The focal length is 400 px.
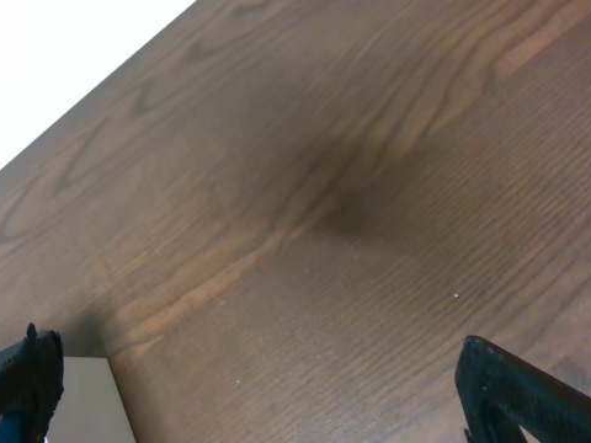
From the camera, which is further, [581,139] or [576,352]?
[581,139]

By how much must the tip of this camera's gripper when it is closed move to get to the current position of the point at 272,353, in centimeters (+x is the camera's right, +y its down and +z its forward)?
(-1.0, 7.2, 22.8)

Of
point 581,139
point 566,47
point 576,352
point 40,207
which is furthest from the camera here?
point 40,207

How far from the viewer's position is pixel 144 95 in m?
0.470

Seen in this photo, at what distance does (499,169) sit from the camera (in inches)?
12.64

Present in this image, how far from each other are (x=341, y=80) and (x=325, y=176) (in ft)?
0.337

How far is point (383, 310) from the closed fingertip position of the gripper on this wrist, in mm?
230

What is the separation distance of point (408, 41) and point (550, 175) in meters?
0.176

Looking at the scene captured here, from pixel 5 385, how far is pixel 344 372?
0.861 feet

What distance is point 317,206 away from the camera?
35.5cm

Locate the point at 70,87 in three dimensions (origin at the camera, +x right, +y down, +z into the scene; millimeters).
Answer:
(-288, -172, 485)

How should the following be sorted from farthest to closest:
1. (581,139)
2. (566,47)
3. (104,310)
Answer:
1. (104,310)
2. (566,47)
3. (581,139)

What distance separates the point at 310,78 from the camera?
405mm

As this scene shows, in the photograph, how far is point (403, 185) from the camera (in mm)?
339

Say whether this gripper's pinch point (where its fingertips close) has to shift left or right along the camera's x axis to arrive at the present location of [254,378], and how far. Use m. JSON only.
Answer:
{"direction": "left", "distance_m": 0.025}

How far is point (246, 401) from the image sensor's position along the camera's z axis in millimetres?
315

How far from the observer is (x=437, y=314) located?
0.979 feet

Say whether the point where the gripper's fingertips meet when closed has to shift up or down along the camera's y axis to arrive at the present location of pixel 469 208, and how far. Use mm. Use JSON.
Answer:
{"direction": "up", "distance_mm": 44}

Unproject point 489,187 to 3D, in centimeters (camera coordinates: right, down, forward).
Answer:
(14.7, -2.6, 31.8)

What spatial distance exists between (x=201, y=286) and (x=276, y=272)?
0.073 metres

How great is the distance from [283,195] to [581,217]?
0.223 m

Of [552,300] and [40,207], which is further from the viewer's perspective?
[40,207]

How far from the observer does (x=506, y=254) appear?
29.9cm

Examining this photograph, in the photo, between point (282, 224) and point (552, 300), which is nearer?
point (552, 300)

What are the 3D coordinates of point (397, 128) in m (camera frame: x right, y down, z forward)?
(0.088, -0.081, 0.357)

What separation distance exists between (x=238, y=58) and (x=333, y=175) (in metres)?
0.192

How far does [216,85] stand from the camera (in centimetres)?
44.0
